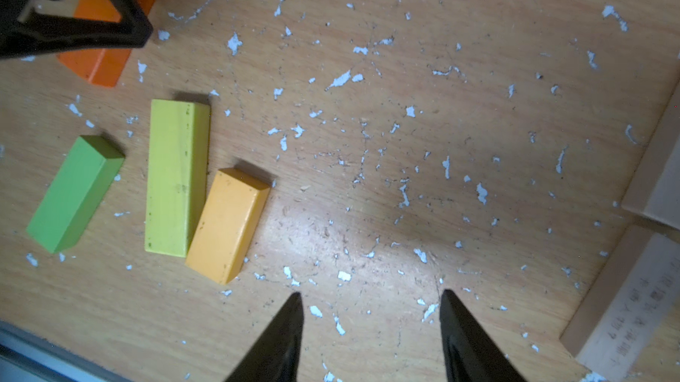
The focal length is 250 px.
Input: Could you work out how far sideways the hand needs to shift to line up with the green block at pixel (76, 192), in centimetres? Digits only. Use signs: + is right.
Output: -19
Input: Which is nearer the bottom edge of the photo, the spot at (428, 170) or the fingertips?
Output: The fingertips.
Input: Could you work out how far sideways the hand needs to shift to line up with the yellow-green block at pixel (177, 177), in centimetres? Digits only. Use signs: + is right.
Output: -11
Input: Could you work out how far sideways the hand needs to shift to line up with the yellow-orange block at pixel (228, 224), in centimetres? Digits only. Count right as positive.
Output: -8
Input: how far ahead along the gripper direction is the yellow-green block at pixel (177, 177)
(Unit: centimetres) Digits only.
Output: 7
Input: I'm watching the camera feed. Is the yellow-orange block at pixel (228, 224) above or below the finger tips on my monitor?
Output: Above.
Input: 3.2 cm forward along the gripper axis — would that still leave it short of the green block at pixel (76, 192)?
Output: Yes.
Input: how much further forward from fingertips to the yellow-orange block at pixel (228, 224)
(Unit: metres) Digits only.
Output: 0.06
